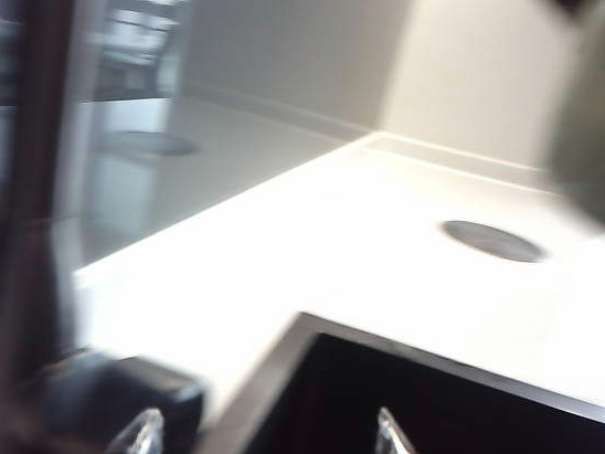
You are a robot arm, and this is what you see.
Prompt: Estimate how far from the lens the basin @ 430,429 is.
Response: 40.0 cm

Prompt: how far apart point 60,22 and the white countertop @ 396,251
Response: 54.9 cm

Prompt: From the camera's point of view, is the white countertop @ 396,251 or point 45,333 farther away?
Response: the white countertop @ 396,251

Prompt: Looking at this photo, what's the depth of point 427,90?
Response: 123.4 cm

